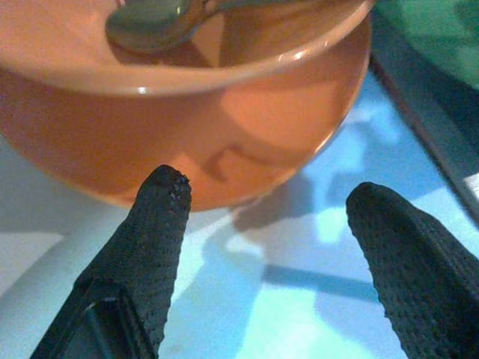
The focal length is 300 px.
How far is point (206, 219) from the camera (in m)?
0.14
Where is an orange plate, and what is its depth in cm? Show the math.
Position in the image: (240, 138)
Endpoints: (21, 152), (351, 105)
Span in pixels = sqrt((351 - 21)^2 + (152 - 105)^2) = 333 px
Actual span ≈ 14.9 cm
Depth = focal length * actual span / span in pixels = 300 * 14.9 / 333 = 13.4 cm
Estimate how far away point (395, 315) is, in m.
0.08
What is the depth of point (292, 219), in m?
0.14
